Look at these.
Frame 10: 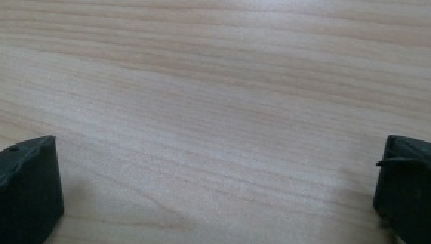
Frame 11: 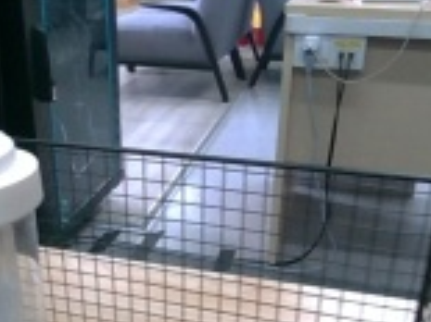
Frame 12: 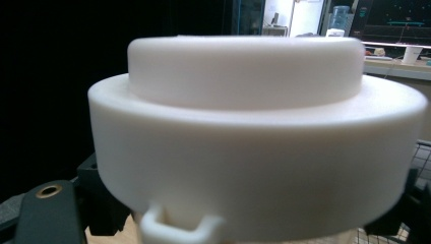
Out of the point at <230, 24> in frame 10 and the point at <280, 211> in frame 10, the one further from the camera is the point at <230, 24> in frame 10.
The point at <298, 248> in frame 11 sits 1.76 meters from the camera.
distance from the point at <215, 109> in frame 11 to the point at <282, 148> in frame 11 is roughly 1.65 meters
